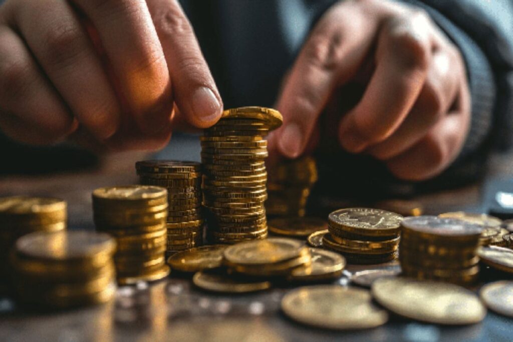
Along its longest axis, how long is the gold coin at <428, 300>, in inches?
1 in

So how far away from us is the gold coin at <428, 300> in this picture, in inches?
6 in

